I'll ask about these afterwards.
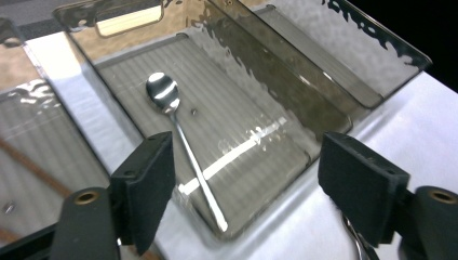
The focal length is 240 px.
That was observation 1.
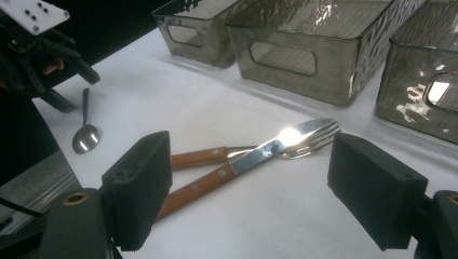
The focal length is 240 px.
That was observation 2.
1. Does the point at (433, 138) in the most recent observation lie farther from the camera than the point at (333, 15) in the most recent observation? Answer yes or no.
no
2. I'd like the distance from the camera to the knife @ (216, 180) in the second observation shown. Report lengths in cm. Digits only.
20.8
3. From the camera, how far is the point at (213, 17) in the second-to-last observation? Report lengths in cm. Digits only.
29.6
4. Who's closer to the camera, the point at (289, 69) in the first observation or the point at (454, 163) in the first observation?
point at (289, 69) in the first observation
